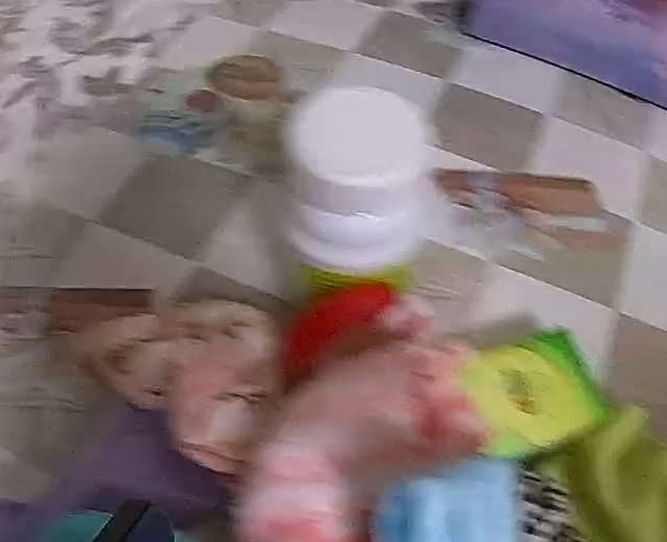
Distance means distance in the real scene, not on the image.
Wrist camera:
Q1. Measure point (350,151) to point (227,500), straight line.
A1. Straight line: 14.5cm.

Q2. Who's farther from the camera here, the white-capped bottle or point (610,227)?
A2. Point (610,227) is the more distant one.

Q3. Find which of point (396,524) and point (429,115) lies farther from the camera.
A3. It's point (429,115).

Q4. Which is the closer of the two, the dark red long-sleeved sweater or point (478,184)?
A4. I don't see the dark red long-sleeved sweater anywhere in the frame.

